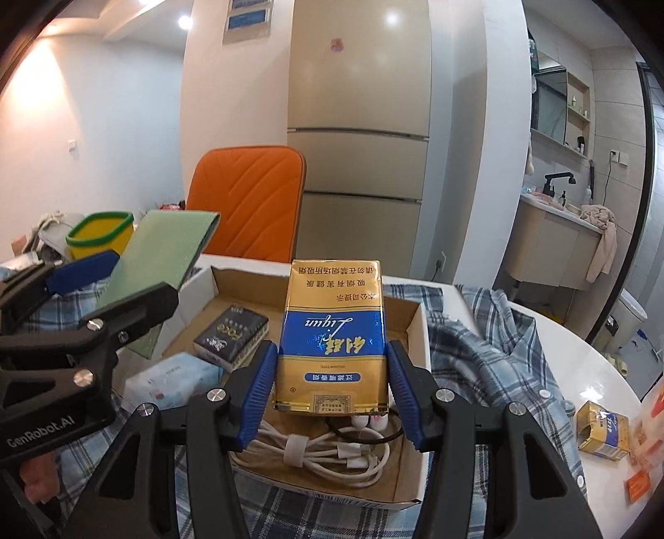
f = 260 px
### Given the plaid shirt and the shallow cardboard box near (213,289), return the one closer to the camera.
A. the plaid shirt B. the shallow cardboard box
A

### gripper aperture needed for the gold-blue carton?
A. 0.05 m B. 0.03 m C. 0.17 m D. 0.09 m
A

